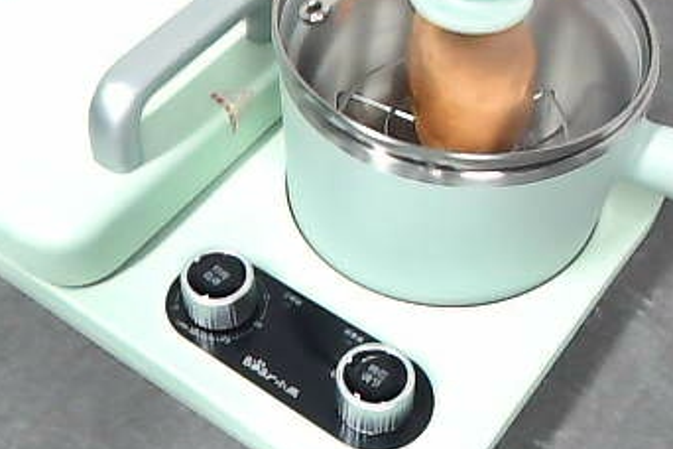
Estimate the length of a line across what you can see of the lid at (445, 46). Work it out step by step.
Real span ≈ 15.4 cm
Edge pixels: (278, 46), (656, 46)
Span in pixels = 656 - 278 = 378 px
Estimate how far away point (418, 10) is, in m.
0.35
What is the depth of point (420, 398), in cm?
37.5
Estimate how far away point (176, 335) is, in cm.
39.6
